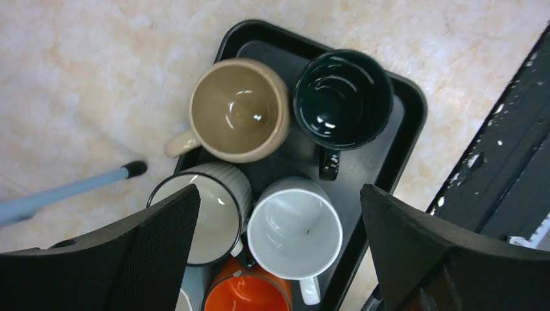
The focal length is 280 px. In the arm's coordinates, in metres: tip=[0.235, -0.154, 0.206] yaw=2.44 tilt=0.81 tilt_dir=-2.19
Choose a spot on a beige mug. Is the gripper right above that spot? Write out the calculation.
Beige mug: at (239, 109)
Spot straight below the gripper: (292, 161)
Error right in the image ≈ -0.054 m
Error up in the image ≈ 0.058 m
Image right, in the arm's axes = (cos(yaw), sin(yaw)) = (cos(2.44), sin(2.44)) = (-0.764, 0.645)
Image up, in the arm's axes = (-sin(yaw), cos(yaw)) = (-0.645, -0.764)
Move = error right * image right + error up * image up = -0.054 * (-0.764, 0.645) + 0.058 * (-0.645, -0.764) = (0.004, -0.079) m
Goal = tip + move = (0.235, -0.154) + (0.004, -0.079) = (0.239, -0.233) m
Length of the move = sqrt(0.004^2 + (-0.079)^2) = 0.079 m
Lined up (within 0.02 m)? 0.079 >= 0.02, so no
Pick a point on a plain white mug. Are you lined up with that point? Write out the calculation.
Plain white mug: at (294, 227)
Spot straight below the gripper: (292, 161)
Error right in the image ≈ 0.002 m
Error up in the image ≈ -0.080 m
Image right, in the arm's axes = (cos(yaw), sin(yaw)) = (cos(2.44), sin(2.44)) = (-0.764, 0.645)
Image up, in the arm's axes = (-sin(yaw), cos(yaw)) = (-0.645, -0.764)
Move = error right * image right + error up * image up = 0.002 * (-0.764, 0.645) + (-0.080) * (-0.645, -0.764) = (0.050, 0.062) m
Goal = tip + move = (0.235, -0.154) + (0.050, 0.062) = (0.285, -0.092) m
Length of the move = sqrt(0.050^2 + 0.062^2) = 0.080 m
Lined up (within 0.02 m)? 0.080 >= 0.02, so no
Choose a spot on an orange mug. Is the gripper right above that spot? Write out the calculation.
Orange mug: at (246, 295)
Spot straight below the gripper: (292, 161)
Error right in the image ≈ -0.047 m
Error up in the image ≈ -0.140 m
Image right, in the arm's axes = (cos(yaw), sin(yaw)) = (cos(2.44), sin(2.44)) = (-0.764, 0.645)
Image up, in the arm's axes = (-sin(yaw), cos(yaw)) = (-0.645, -0.764)
Move = error right * image right + error up * image up = -0.047 * (-0.764, 0.645) + (-0.140) * (-0.645, -0.764) = (0.126, 0.077) m
Goal = tip + move = (0.235, -0.154) + (0.126, 0.077) = (0.361, -0.077) m
Length of the move = sqrt(0.126^2 + 0.077^2) = 0.148 m
Lined up (within 0.02 m)? 0.148 >= 0.02, so no
